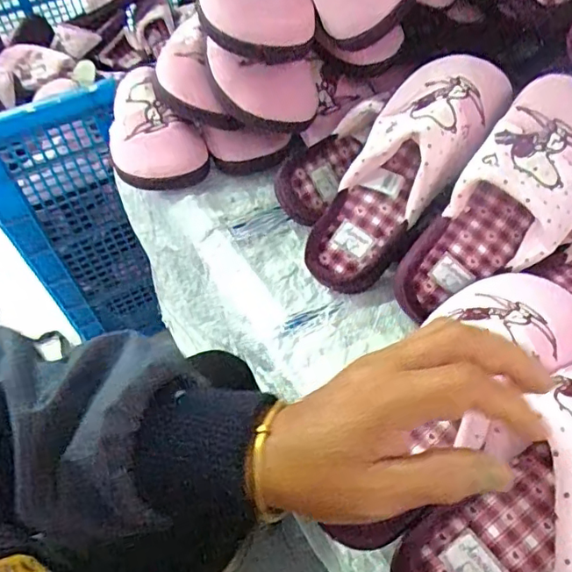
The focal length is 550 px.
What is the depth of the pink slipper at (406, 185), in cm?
48.7
